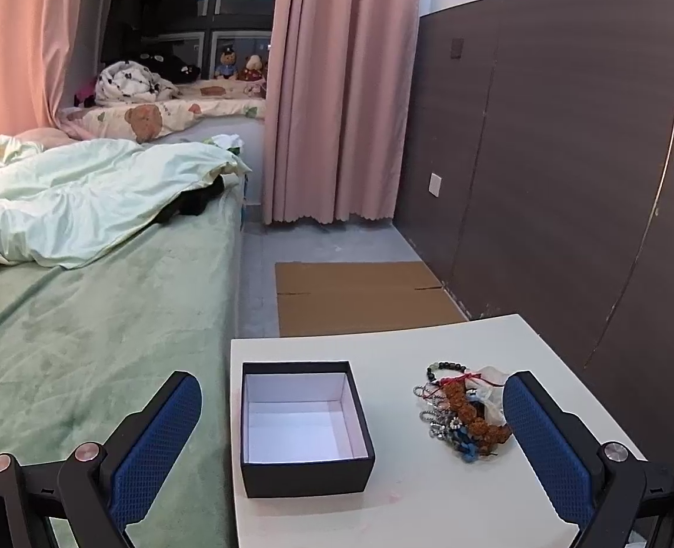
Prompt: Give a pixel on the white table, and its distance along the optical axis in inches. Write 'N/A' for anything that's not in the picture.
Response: (407, 524), 10.1 inches

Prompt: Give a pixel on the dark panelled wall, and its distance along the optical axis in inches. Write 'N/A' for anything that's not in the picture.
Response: (611, 155), 25.1 inches

